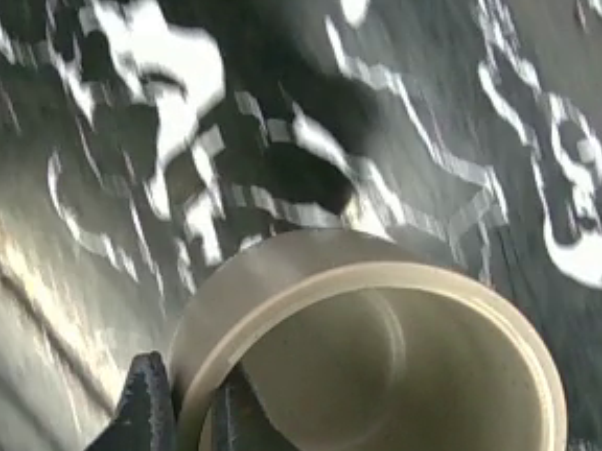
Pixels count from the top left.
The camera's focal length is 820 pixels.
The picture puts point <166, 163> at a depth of 23 centimetres.
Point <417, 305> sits 18 centimetres from the camera.
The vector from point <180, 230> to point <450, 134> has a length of 8 centimetres.
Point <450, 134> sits 23 centimetres from the camera.
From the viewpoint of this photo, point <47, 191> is 23 centimetres away.
